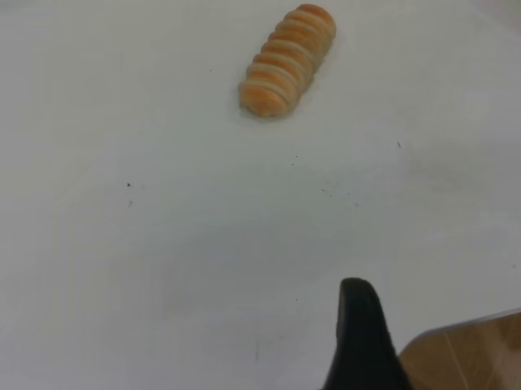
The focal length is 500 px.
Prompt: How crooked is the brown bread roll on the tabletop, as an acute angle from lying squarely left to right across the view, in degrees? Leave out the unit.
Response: 62

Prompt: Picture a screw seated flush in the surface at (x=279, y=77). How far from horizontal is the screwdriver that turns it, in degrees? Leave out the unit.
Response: 78

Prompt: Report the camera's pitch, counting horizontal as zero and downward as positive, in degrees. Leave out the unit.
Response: 62

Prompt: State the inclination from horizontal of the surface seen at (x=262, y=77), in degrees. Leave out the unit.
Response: 14

